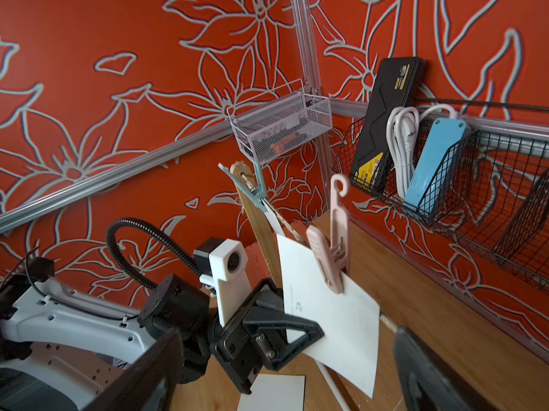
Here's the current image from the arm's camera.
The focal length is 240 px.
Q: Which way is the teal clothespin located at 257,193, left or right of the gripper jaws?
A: left
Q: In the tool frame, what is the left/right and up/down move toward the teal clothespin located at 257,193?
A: left 3.9 centimetres, down 2.4 centimetres
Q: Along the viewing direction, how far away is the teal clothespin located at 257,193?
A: approx. 27.6 centimetres
